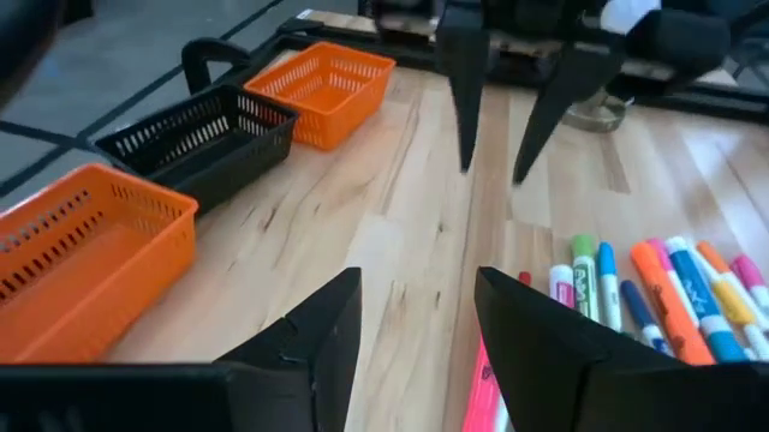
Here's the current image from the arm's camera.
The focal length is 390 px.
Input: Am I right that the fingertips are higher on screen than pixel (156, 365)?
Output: yes
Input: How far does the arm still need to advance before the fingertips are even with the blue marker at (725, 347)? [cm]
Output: approx. 13.1 centimeters
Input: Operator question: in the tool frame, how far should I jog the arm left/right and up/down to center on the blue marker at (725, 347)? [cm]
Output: right 23.0 centimeters, down 12.4 centimeters
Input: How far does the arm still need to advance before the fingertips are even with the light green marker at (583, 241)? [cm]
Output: approx. 21.6 centimeters
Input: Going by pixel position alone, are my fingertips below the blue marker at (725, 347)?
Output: no
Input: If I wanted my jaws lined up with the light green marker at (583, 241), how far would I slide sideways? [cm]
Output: right 16.1 centimeters
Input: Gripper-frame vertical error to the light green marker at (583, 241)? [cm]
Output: down 7.9 centimeters
